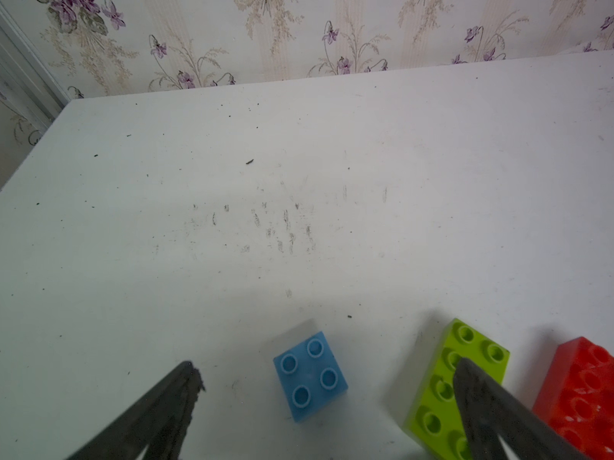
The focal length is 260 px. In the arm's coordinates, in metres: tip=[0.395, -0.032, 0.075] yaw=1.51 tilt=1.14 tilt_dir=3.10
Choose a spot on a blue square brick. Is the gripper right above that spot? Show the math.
Blue square brick: at (308, 369)
Where the gripper would land: (331, 393)
Gap right in the picture: about -0.013 m
Gap up in the picture: about 0.010 m
Picture right, in the arm's axes = (cos(yaw), sin(yaw)) = (cos(1.51), sin(1.51)) = (0.061, 0.998)
Picture up, in the arm's axes = (-sin(yaw), cos(yaw)) = (-0.998, 0.061)
Move = gap right * picture right + gap up * picture up = -0.013 * (0.061, 0.998) + 0.010 * (-0.998, 0.061) = (-0.011, -0.012) m
Target = tip + move = (0.395, -0.032) + (-0.011, -0.012) = (0.384, -0.044) m
Length of the move = sqrt((-0.011)^2 + (-0.012)^2) = 0.016 m
Lined up (within 0.02 m)? 0.016 < 0.02, so yes
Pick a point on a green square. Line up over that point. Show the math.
Green square: at (433, 424)
Where the gripper would land: (331, 393)
Gap right in the picture: about 0.050 m
Gap up in the picture: about -0.013 m
Picture right, in the arm's axes = (cos(yaw), sin(yaw)) = (cos(1.51), sin(1.51)) = (0.061, 0.998)
Picture up, in the arm's axes = (-sin(yaw), cos(yaw)) = (-0.998, 0.061)
Move = gap right * picture right + gap up * picture up = 0.050 * (0.061, 0.998) + (-0.013) * (-0.998, 0.061) = (0.016, 0.049) m
Target = tip + move = (0.395, -0.032) + (0.016, 0.049) = (0.411, 0.017) m
Length of the move = sqrt(0.016^2 + 0.049^2) = 0.052 m
Lined up before moving (within 0.02 m)? 0.052 >= 0.02, so no
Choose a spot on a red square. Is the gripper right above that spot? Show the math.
Red square: at (592, 396)
Where the gripper would land: (331, 393)
Gap right in the picture: about 0.133 m
Gap up in the picture: about -0.003 m
Picture right, in the arm's axes = (cos(yaw), sin(yaw)) = (cos(1.51), sin(1.51)) = (0.061, 0.998)
Picture up, in the arm's axes = (-sin(yaw), cos(yaw)) = (-0.998, 0.061)
Move = gap right * picture right + gap up * picture up = 0.133 * (0.061, 0.998) + (-0.003) * (-0.998, 0.061) = (0.011, 0.133) m
Target = tip + move = (0.395, -0.032) + (0.011, 0.133) = (0.406, 0.101) m
Length of the move = sqrt(0.011^2 + 0.133^2) = 0.133 m
Lined up (within 0.02 m)? 0.133 >= 0.02, so no
